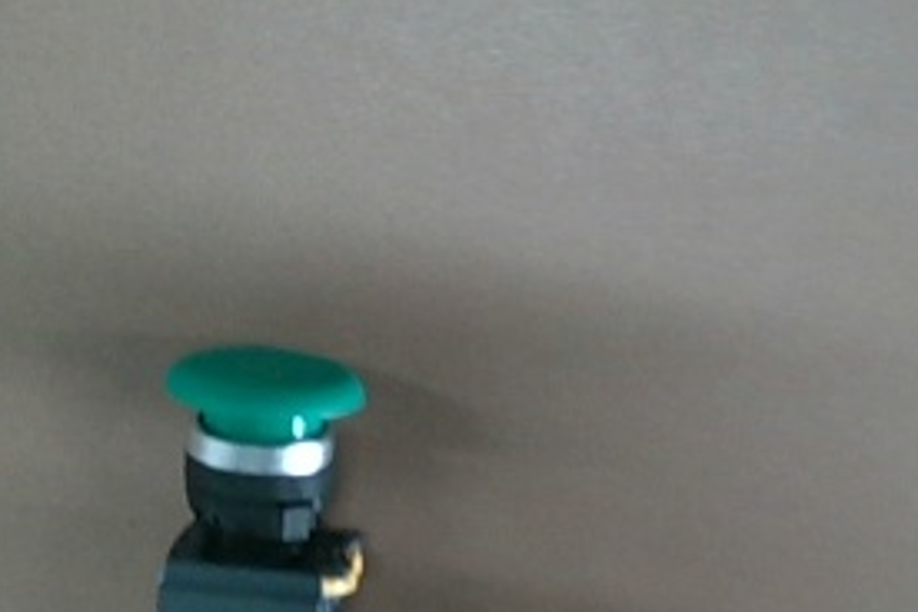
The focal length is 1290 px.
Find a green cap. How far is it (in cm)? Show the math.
Position in the image: (251, 390)
Endpoints: (174, 395), (364, 395)
Apparent span = 364 - 174 = 190 px
Actual span: about 3.7 cm
Distance = focal length * actual span / apparent span = 1290 * 3.7 / 190 = 25.1 cm
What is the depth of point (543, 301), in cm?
27.1
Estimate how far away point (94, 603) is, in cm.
28.1
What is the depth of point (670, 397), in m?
0.276
